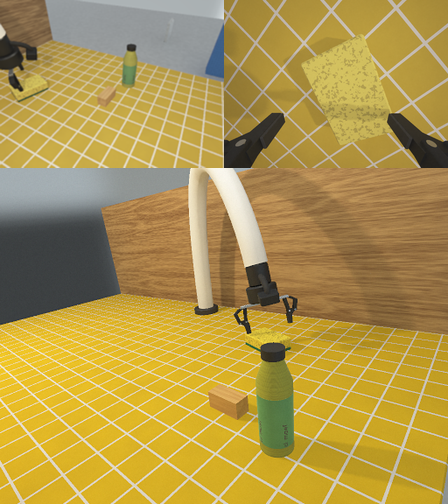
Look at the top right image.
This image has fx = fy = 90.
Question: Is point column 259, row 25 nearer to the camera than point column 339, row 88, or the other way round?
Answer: point column 339, row 88

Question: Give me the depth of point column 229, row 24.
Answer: 128 millimetres

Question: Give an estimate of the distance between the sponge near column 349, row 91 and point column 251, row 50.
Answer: 148 millimetres

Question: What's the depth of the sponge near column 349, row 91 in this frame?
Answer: 93 millimetres

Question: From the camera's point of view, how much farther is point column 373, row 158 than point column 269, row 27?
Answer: 21 millimetres

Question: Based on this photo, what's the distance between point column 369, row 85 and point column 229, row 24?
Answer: 199 millimetres

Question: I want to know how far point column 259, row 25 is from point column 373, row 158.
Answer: 247 millimetres

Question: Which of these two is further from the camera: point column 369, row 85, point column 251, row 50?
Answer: point column 251, row 50

